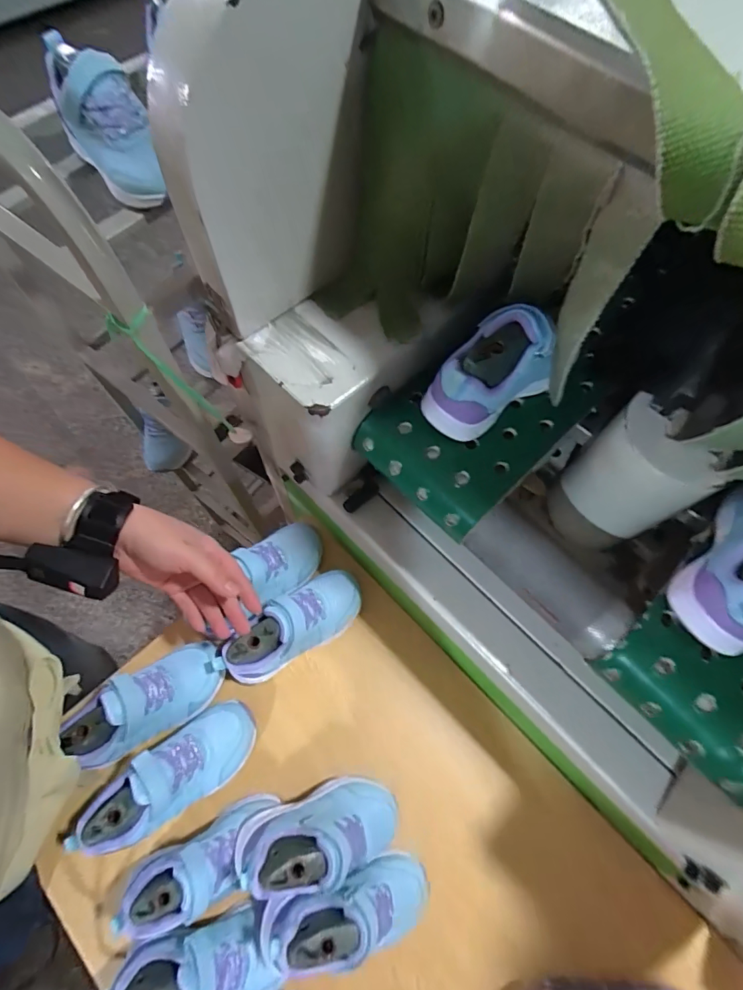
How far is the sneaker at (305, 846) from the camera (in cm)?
44.8
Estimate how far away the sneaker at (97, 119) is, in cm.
38.0
